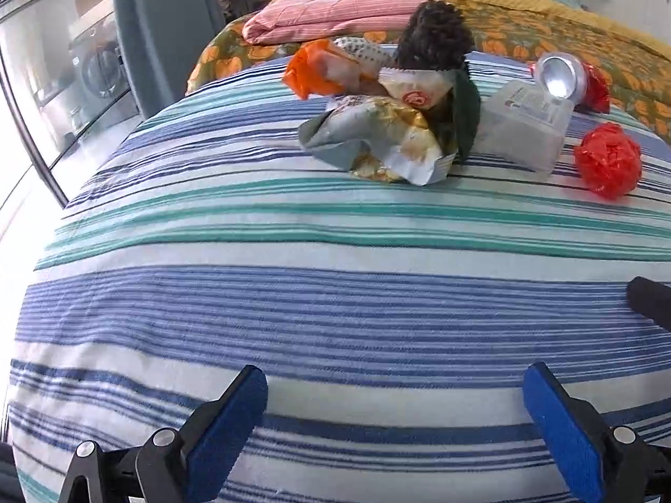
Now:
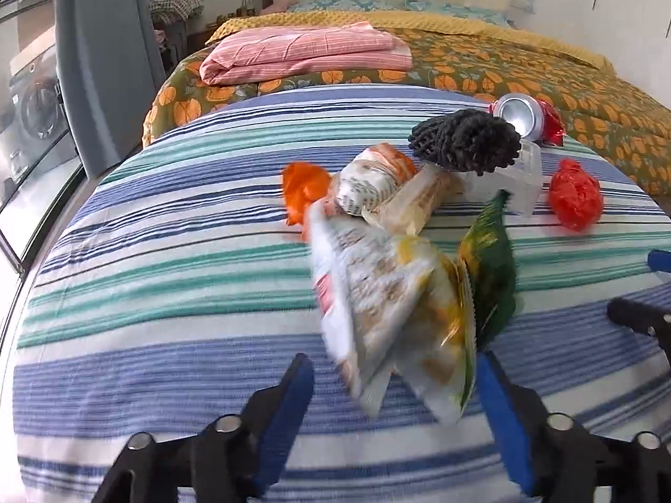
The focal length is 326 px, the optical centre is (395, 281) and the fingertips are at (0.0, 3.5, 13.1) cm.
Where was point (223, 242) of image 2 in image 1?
[213, 179]
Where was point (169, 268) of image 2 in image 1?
[162, 201]
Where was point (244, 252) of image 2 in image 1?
[226, 188]
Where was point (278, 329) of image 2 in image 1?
[231, 260]
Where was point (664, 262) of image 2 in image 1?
out of view
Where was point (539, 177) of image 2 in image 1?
[563, 130]
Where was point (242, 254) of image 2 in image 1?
[223, 190]
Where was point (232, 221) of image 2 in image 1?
[228, 160]
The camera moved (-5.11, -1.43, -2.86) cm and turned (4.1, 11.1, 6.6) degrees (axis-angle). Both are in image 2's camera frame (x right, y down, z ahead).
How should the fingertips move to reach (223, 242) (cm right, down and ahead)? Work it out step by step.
Match in image 1: (213, 179)
Lens distortion: too large to triangulate
Estimated depth: about 19.4 cm
Right of the camera: about -11.4 cm
Down from the camera: about -2.6 cm
From the fingertips = (right, down, depth) - fingertips = (-11.4, -2.6, 19.4) - (0.0, 3.5, 13.1) = (-11.4, -6.1, 6.3) cm
Would the fingertips close on that exact spot? no
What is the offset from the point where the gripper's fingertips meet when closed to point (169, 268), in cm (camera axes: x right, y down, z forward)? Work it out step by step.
Match in image 1: (162, 201)
Lens distortion: too large to triangulate
Estimated depth: about 17.5 cm
Right of the camera: about -14.8 cm
Down from the camera: about -0.9 cm
From the fingertips = (right, down, depth) - fingertips = (-14.8, -0.9, 17.5) - (0.0, 3.5, 13.1) = (-14.8, -4.4, 4.4) cm
Would the fingertips close on that exact spot? no
